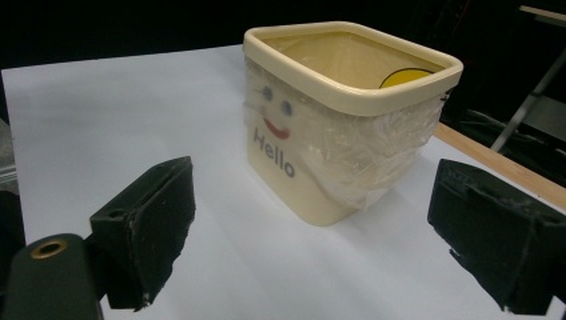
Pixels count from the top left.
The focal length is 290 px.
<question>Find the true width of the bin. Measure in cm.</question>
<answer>17.3</answer>
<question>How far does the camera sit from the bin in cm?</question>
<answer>20.0</answer>
